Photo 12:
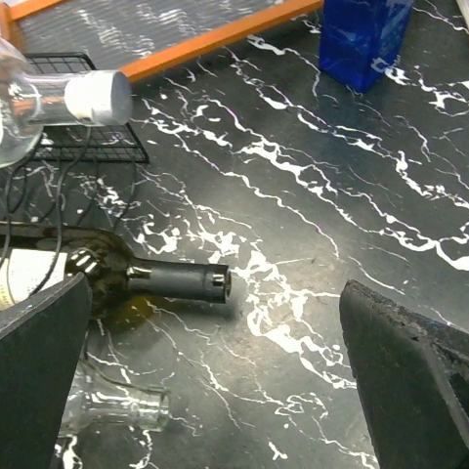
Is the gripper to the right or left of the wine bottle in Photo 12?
right

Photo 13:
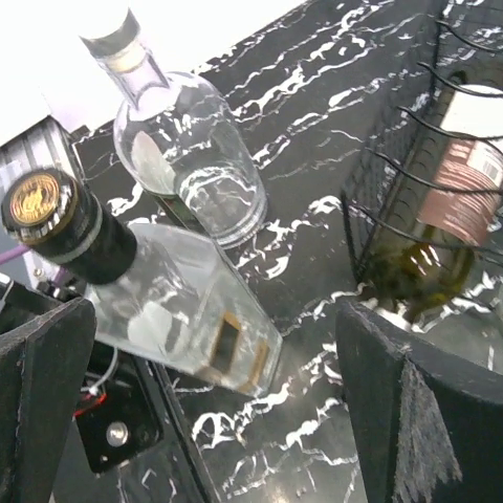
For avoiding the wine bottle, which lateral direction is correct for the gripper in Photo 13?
left

